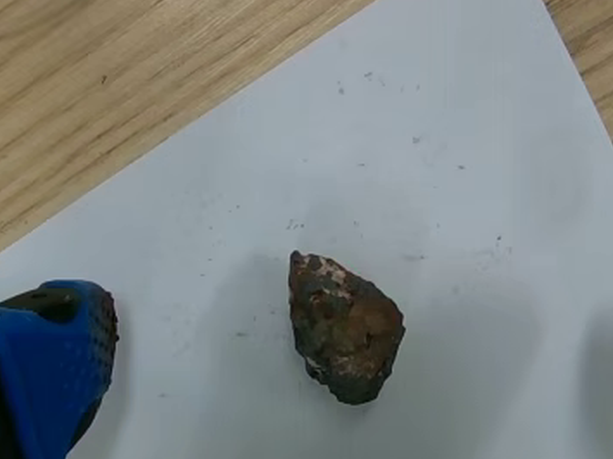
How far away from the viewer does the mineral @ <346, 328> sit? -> ~11.6 cm
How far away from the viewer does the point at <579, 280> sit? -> ~13.1 cm
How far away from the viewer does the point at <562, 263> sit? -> ~13.0 cm
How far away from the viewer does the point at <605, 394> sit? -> ~13.4 cm
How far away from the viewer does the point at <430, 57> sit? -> ~12.4 cm
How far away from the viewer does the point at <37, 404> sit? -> ~9.1 cm
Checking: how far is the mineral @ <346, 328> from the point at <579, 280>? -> ~4.9 cm
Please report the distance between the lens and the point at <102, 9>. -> ~11.9 cm
